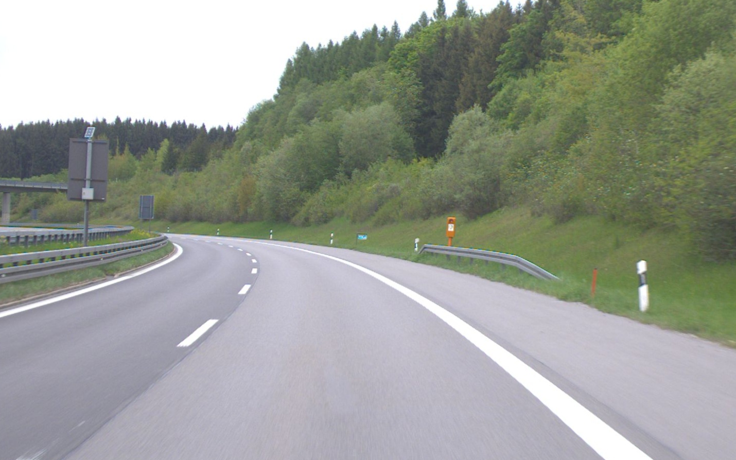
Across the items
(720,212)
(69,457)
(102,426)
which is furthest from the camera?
(720,212)

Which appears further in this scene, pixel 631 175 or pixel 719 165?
pixel 631 175

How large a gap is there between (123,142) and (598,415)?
2074 inches

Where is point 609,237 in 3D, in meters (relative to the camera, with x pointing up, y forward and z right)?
(-0.30, 68.26, 9.35)

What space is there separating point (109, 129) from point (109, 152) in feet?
2.79

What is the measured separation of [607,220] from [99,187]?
24660 millimetres

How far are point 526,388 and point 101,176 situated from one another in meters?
50.1

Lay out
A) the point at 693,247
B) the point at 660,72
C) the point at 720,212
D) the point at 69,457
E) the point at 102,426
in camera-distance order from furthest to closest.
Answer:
the point at 660,72 → the point at 693,247 → the point at 720,212 → the point at 102,426 → the point at 69,457

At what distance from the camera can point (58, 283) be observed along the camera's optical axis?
3954 centimetres

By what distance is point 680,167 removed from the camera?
60.8 metres

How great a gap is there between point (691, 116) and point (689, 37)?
1007cm

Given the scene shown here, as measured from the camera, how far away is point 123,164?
215 ft

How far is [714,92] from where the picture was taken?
61261 mm

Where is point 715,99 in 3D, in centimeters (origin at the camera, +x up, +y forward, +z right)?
(455, 6155, 1213)

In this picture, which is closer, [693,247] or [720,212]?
[720,212]

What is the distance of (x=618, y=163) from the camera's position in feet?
250

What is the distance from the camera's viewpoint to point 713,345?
23222mm

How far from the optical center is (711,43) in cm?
7038

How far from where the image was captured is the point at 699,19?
69.8 metres

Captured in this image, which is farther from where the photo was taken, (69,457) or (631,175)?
(631,175)

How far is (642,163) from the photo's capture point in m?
73.2

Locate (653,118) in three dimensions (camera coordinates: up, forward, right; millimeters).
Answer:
(4526, 71526, 11603)

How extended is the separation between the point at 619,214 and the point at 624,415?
59.5 meters
